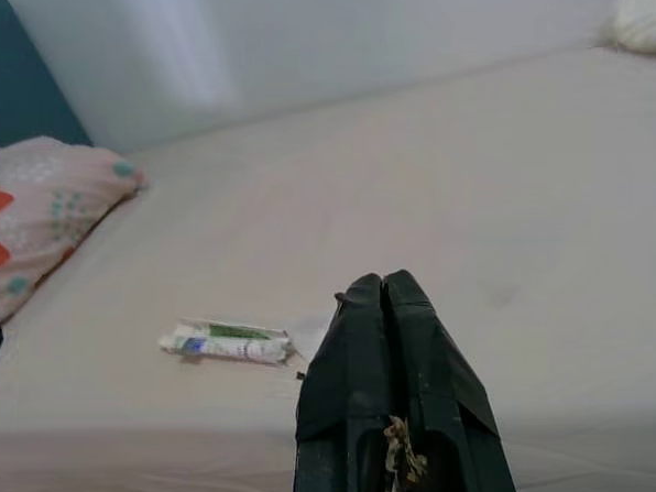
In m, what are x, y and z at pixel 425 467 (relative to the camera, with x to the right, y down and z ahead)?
(0.014, 0.031, 0.063)

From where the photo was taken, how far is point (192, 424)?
14.70 inches

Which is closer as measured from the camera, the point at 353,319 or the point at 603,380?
the point at 353,319

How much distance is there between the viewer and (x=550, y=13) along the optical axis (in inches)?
34.17

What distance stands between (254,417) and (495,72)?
81.3cm

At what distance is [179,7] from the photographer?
3.325ft

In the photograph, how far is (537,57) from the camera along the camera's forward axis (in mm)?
879

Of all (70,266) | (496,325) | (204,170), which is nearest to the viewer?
(496,325)

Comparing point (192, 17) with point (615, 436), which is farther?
point (192, 17)

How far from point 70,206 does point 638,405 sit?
81.8 cm

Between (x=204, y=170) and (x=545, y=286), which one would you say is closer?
(x=545, y=286)

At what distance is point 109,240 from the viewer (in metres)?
0.75

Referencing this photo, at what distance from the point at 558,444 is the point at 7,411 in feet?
1.65

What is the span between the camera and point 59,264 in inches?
28.62

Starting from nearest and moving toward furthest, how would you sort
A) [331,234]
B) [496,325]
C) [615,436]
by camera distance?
[615,436] → [496,325] → [331,234]

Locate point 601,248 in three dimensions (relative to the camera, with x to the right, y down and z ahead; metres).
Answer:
(0.239, 0.002, 0.386)

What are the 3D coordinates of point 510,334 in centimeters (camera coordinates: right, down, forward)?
(13.9, 6.7, 34.1)

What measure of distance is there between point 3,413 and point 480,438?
1.772ft

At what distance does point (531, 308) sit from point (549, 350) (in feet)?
0.14

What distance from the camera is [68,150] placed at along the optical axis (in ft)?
2.87

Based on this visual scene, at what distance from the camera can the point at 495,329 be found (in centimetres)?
34.9

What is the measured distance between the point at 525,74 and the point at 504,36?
154 millimetres

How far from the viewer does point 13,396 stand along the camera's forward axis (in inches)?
18.63
